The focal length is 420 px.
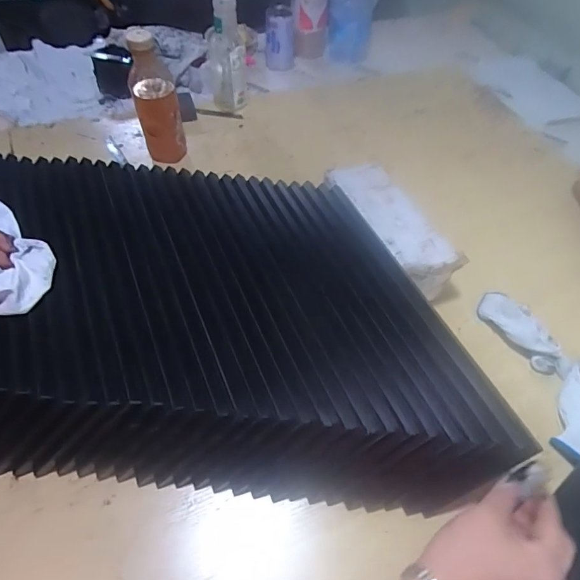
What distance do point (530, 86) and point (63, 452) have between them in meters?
1.395

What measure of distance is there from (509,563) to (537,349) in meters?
0.324

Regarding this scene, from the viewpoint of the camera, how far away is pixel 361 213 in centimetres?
58.7

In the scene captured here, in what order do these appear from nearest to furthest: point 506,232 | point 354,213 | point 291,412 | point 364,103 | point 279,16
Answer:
point 291,412, point 354,213, point 506,232, point 364,103, point 279,16

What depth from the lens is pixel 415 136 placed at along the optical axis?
85.5 centimetres

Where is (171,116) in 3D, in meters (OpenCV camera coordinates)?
(-0.201, -0.294, 0.712)

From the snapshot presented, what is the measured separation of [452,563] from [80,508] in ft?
1.189

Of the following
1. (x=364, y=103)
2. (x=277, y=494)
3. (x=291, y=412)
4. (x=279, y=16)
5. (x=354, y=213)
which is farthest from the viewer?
(x=279, y=16)

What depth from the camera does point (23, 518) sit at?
431mm

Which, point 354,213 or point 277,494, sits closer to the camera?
point 277,494

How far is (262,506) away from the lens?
1.471ft

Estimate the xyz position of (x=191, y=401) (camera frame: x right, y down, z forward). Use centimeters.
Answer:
(-9.5, 10.7, 40.8)

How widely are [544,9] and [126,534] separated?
139.8cm

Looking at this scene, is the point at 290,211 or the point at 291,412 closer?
the point at 291,412

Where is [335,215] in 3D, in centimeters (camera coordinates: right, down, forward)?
(6.3, -10.2, 57.3)

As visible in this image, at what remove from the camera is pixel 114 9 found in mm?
1418

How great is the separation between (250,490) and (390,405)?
0.176 meters

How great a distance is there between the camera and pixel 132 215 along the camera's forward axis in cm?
56.7

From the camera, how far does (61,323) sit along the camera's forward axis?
0.467 metres

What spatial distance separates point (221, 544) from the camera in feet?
1.400

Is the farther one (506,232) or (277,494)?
(506,232)

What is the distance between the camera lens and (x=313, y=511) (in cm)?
44.8

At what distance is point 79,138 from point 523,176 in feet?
2.857
